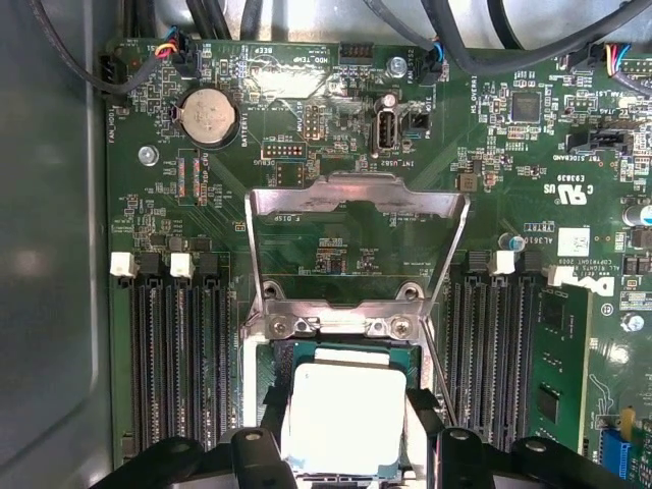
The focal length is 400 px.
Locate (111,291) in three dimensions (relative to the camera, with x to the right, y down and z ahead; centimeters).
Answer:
(-8.4, 1.7, 15.7)

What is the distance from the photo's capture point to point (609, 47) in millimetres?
141

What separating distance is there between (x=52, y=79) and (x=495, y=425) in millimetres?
205

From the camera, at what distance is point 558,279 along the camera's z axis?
0.473 feet

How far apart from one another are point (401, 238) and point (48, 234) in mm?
123

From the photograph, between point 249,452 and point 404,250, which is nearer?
point 249,452

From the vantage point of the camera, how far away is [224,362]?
160mm

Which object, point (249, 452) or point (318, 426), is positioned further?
point (318, 426)

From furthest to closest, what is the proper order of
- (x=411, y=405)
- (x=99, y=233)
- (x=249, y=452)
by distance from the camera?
(x=99, y=233), (x=411, y=405), (x=249, y=452)

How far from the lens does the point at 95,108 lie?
149mm

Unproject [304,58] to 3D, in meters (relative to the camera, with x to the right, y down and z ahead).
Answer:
(-0.008, -0.074, 0.155)

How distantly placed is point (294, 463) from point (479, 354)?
85 mm

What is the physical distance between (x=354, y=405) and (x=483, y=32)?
0.162 m

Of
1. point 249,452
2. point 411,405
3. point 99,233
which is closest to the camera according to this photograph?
point 249,452

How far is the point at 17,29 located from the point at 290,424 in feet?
0.496

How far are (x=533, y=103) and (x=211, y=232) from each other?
0.451 ft

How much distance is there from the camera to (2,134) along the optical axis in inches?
4.20

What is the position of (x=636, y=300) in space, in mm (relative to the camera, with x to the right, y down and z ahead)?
(130, 21, 167)

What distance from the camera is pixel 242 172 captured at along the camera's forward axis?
0.157 meters

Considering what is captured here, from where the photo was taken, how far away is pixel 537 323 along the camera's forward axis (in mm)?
157

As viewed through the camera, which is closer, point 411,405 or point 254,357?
point 411,405

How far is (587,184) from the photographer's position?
0.163 metres

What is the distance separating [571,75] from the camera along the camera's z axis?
160 mm
